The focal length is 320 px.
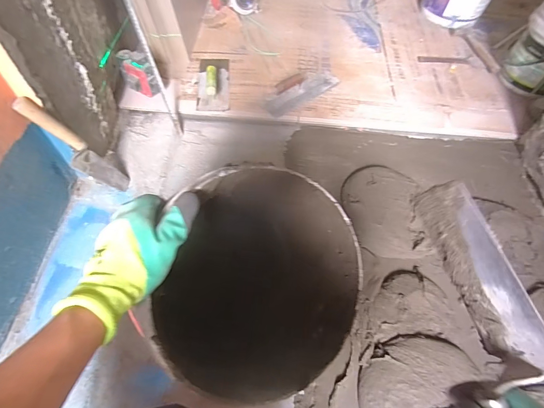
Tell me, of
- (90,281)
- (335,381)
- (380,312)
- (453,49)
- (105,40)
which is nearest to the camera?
(90,281)

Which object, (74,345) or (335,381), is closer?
(74,345)

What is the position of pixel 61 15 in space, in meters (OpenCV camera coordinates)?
(-0.449, -0.403, 0.681)

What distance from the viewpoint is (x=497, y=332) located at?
0.33 meters

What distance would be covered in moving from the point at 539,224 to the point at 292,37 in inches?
38.25

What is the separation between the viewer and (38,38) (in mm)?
627

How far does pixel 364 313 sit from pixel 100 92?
0.88 metres

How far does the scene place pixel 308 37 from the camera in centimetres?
118.2

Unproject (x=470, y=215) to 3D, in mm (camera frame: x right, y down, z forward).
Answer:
(189, 11, 304)

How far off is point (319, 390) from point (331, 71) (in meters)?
0.99

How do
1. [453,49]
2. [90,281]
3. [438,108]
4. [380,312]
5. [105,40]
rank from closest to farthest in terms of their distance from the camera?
[90,281]
[380,312]
[105,40]
[438,108]
[453,49]

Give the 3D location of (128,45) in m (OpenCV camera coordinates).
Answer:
(-0.456, -0.502, 1.013)

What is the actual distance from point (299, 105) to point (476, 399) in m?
0.89

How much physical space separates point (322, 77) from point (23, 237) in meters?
0.97

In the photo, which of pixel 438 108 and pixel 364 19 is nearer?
pixel 438 108

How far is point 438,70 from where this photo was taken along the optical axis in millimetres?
1150

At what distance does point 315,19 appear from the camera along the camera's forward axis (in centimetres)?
125.4

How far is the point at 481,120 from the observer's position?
3.383 feet

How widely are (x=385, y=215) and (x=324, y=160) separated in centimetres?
25.6

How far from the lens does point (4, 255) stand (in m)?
0.65

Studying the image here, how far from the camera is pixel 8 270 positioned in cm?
65.4

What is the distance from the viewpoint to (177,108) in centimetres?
100.8

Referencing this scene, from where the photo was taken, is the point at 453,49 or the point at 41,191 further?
the point at 453,49
